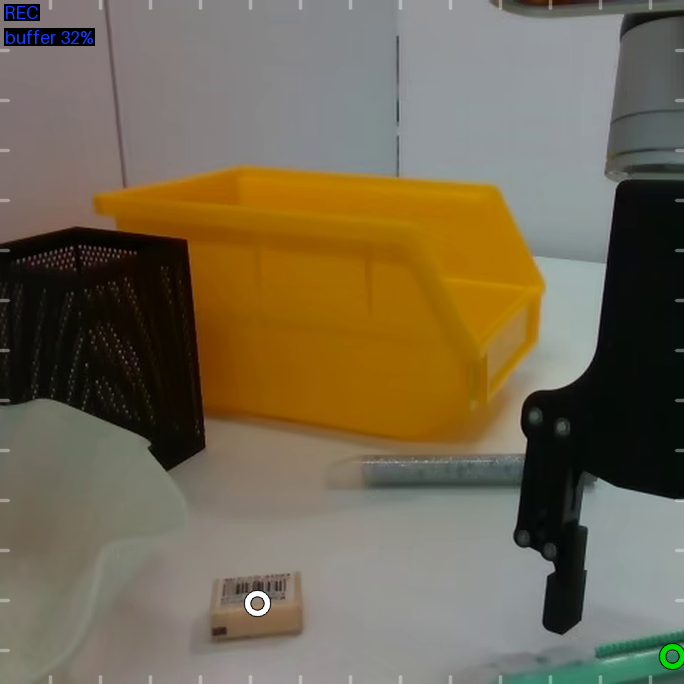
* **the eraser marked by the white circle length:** 3 cm
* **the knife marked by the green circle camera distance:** 29 cm
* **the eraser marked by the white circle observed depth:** 31 cm
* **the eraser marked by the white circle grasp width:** 2 cm
